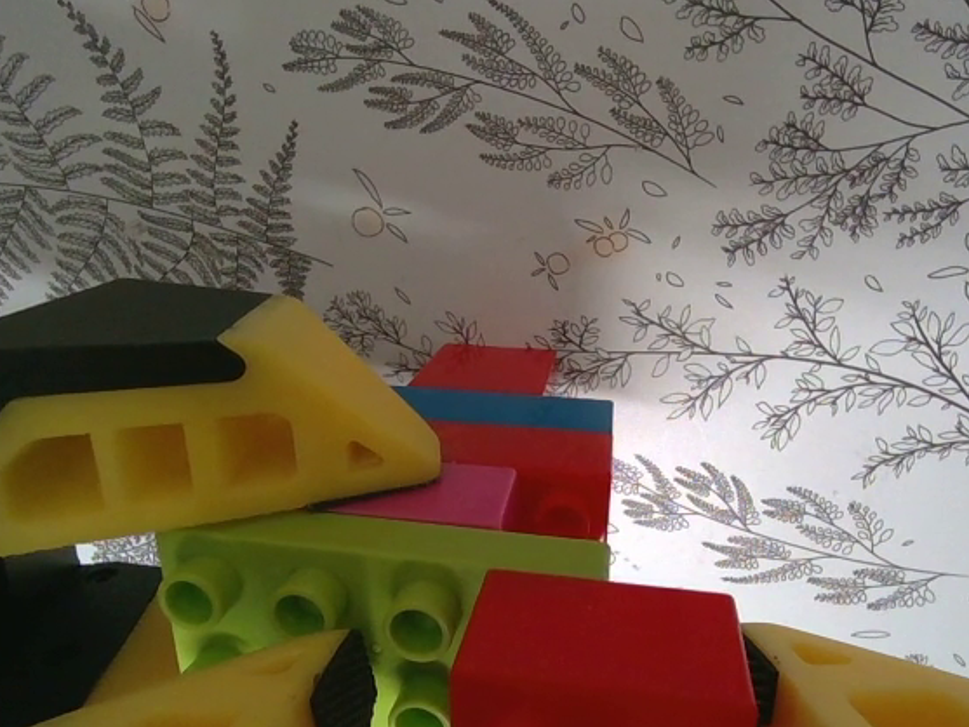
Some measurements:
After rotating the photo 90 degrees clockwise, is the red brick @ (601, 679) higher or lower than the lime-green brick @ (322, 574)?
lower
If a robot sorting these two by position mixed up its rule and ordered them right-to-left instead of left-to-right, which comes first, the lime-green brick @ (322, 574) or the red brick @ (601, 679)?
the red brick
